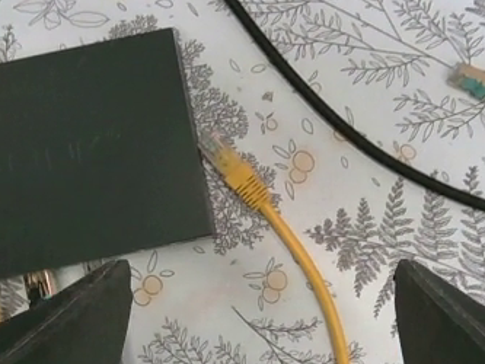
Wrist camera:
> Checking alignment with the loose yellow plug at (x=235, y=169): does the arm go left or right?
For the loose yellow plug at (x=235, y=169), it's left.
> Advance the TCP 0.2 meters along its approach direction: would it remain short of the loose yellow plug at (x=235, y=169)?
no
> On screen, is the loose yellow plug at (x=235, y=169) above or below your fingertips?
The loose yellow plug at (x=235, y=169) appears above the fingertips in the image.
